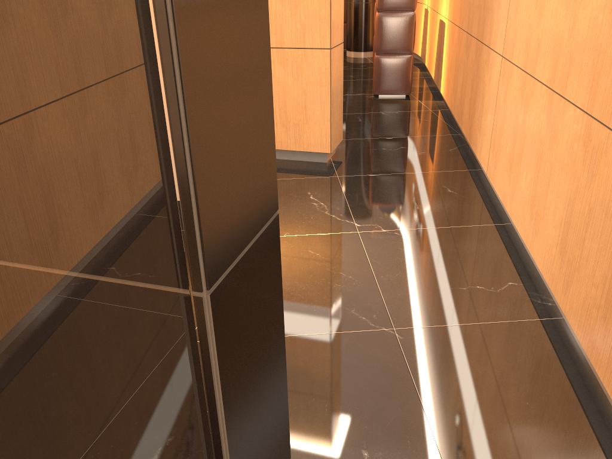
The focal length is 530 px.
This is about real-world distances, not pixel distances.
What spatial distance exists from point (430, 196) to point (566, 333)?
1624 mm

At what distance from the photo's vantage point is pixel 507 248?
3070 mm

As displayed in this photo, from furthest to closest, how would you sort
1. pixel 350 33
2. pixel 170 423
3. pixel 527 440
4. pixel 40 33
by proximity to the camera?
1. pixel 350 33
2. pixel 527 440
3. pixel 170 423
4. pixel 40 33

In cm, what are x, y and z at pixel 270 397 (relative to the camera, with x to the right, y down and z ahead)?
(-10, 46, 144)

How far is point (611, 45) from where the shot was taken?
1.93 metres

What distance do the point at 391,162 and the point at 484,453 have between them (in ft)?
9.82

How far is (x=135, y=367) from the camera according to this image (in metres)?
0.75

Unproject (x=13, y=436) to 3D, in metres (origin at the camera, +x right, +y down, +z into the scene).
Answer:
(-0.27, 0.19, 0.49)

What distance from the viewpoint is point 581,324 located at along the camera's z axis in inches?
83.8

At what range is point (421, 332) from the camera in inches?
93.9

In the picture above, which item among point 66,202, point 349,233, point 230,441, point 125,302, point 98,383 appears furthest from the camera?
point 349,233

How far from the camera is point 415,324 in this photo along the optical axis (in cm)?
244

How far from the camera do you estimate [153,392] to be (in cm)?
82

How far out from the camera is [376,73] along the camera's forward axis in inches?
260

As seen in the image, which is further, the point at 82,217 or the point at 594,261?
the point at 594,261

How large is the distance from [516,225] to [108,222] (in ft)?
9.28

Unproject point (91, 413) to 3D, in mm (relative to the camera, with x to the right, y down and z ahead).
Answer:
(-256, 220, 634)

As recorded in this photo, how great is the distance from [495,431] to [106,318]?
163 centimetres

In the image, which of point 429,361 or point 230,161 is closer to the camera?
point 230,161

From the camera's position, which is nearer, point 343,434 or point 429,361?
point 343,434

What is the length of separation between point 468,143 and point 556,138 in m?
2.48

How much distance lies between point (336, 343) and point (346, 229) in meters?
1.14

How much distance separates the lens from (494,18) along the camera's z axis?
12.3 ft
